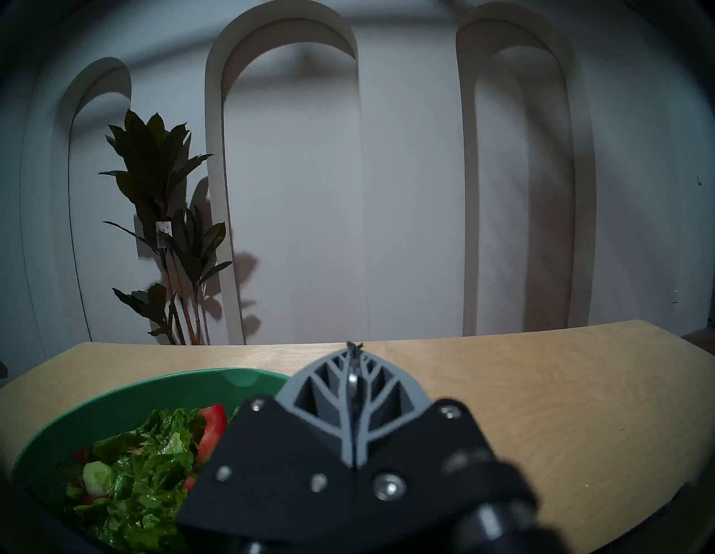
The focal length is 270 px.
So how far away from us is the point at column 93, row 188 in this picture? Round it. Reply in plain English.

About 1.5 meters.

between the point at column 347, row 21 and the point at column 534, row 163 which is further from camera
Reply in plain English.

The point at column 534, row 163 is the farther one.

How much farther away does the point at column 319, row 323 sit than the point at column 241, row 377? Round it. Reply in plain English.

Close to 1.4 meters.

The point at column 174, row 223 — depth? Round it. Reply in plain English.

It's about 1.2 meters away.

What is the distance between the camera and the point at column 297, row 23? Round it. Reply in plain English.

The depth is 1.3 meters.

